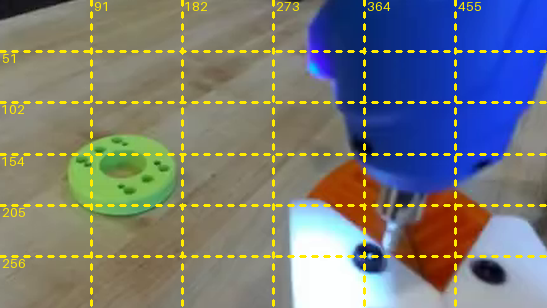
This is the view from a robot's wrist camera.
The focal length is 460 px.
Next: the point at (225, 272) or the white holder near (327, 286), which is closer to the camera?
In the comparison between the point at (225, 272) and the white holder near (327, 286), the closer to the camera is the white holder near (327, 286).
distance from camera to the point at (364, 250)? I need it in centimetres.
The point at (364, 250) is at a depth of 11.9 cm.
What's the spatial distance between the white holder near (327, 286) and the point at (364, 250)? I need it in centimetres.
The white holder near (327, 286) and the point at (364, 250) are 1.6 cm apart.
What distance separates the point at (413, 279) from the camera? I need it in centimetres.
The depth of the point at (413, 279) is 11.3 cm.
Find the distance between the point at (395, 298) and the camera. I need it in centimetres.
The camera's distance to the point at (395, 298) comes out to 10.7 cm.
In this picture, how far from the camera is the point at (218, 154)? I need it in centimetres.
Seen from the camera, the point at (218, 154) lies at a depth of 44.7 cm.
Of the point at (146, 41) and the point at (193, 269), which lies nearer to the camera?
Of the two, the point at (146, 41) and the point at (193, 269), the one nearest the camera is the point at (193, 269).
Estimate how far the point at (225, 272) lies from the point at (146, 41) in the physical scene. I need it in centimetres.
A straight line from the point at (146, 41) to the point at (225, 272) would be 39.3 cm long.
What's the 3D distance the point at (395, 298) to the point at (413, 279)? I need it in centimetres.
The Euclidean distance from the point at (395, 298) to the point at (413, 279) measures 0.9 cm.
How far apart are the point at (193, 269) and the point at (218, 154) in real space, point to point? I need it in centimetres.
The point at (193, 269) and the point at (218, 154) are 14.0 cm apart.
